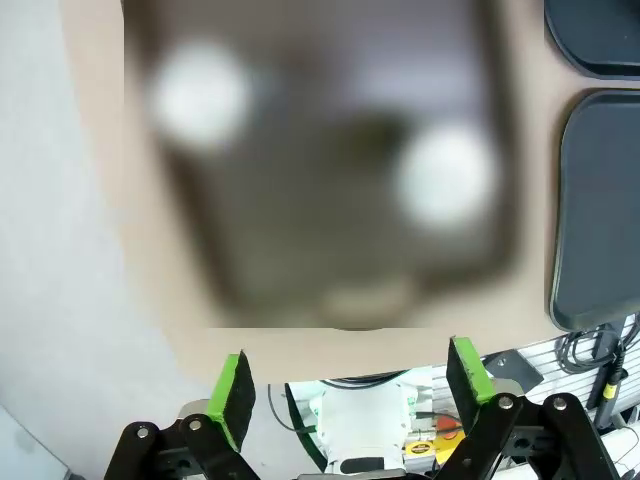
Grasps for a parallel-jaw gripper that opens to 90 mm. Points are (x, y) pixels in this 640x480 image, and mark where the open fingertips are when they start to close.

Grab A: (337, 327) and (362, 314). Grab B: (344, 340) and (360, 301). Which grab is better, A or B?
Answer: B

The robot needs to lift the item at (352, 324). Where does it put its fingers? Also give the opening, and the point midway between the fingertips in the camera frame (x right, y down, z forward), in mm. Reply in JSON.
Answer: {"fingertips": [[347, 332], [352, 309]], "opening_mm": 29, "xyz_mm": [29, 75, 348]}

